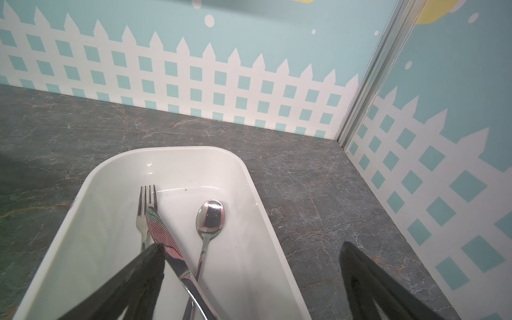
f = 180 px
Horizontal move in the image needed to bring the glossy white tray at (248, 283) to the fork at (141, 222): left.
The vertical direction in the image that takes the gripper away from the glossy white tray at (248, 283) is up.
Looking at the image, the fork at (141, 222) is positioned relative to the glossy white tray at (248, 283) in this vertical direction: up.
